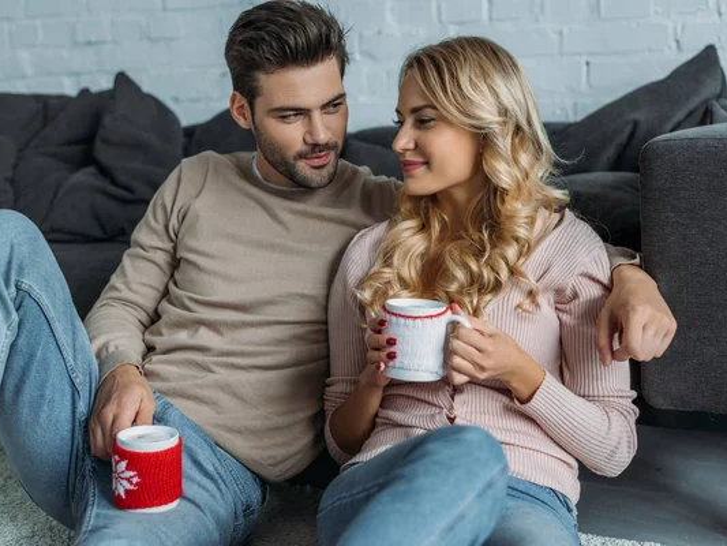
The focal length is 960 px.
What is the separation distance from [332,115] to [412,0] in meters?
1.09

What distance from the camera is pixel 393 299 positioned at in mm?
1212

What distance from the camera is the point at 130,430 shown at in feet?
4.09

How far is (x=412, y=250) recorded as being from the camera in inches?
56.0

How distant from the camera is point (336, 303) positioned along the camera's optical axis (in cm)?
145

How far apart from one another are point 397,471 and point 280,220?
0.59m

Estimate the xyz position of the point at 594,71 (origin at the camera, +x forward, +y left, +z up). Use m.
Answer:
(2.40, -0.58, 0.50)

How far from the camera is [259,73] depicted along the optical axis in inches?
63.1

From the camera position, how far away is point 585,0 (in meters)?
2.35

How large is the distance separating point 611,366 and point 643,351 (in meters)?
0.15

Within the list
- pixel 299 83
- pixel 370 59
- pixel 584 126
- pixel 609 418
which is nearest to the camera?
pixel 609 418

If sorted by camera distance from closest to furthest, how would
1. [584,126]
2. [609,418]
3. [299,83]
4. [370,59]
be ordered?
[609,418] → [299,83] → [584,126] → [370,59]

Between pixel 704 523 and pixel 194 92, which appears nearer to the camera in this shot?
pixel 704 523

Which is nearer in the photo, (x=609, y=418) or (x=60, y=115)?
(x=609, y=418)

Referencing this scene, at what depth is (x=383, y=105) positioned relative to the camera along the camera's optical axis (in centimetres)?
266

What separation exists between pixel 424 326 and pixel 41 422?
0.58m

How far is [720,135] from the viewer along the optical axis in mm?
1372

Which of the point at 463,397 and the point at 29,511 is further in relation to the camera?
the point at 29,511

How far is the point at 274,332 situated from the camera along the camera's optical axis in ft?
4.94

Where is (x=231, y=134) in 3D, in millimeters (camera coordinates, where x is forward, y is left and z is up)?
(2479, 343, 358)

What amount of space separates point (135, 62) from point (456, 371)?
212 cm

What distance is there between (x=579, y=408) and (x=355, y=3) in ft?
5.47

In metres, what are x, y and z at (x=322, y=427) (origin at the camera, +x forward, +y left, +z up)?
(1.54, 0.07, -0.25)
